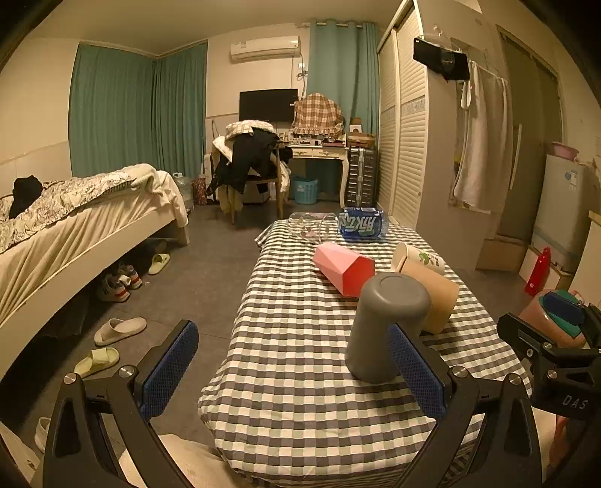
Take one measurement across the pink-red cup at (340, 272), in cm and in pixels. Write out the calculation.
Real size ≈ 5.8 cm
Edges: (334, 286), (350, 250)
Size in the image = √((350 - 334)² + (286 - 250)²) = 39 px
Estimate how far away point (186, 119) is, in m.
2.631
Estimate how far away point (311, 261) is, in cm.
42.5
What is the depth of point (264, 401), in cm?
18.9
